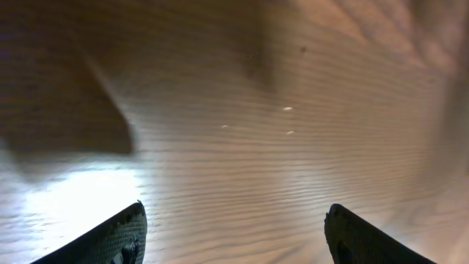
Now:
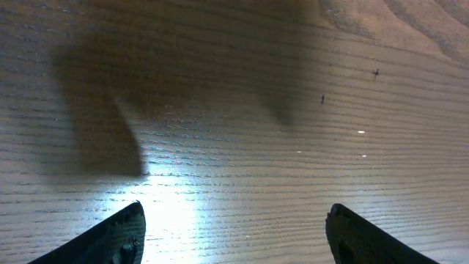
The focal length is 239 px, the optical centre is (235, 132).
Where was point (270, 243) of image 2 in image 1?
[193, 219]
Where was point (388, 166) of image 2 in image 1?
[312, 143]
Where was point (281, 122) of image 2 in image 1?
[203, 93]
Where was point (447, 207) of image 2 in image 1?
[359, 180]
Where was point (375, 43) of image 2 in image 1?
[303, 18]
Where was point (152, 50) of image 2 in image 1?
out of view
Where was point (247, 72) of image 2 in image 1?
[162, 33]
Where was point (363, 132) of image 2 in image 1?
[289, 108]
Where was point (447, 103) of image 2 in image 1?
[365, 85]
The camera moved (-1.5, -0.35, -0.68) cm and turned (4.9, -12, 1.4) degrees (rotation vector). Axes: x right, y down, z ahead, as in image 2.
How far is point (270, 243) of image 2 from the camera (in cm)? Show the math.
Same point in image 1: (193, 219)
Lens distortion: small
With the camera's turn undone = (193, 219) rotated by (-4.9, 12, -1.4) degrees = (245, 242)
Parallax in x = 245 − 270 = -25 px
Pixels from centre = 245 − 235 = 10 px
Depth = (focal length × move right − pixels from centre × move ahead) ÷ parallax = (239 × (-1.5) − 10 × (-0.68)) ÷ (-25) = (-358.5 − (-6.8)) ÷ (-25) = -351.7 ÷ (-25) = 14.1 cm
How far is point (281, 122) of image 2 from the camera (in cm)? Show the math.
Same point in image 1: (203, 93)
Lens distortion: small
With the camera's turn undone = (203, 93) rotated by (-4.9, 12, -1.4) degrees = (253, 114)
Parallax in x = 253 − 281 = -28 px
Pixels from centre = 253 − 235 = 18 px
Depth = (focal length × move right − pixels from centre × move ahead) ÷ parallax = (239 × (-1.5) − 18 × (-0.68)) ÷ (-28) = (-358.5 − (-12.24)) ÷ (-28) = -346.26 ÷ (-28) = 12.4 cm
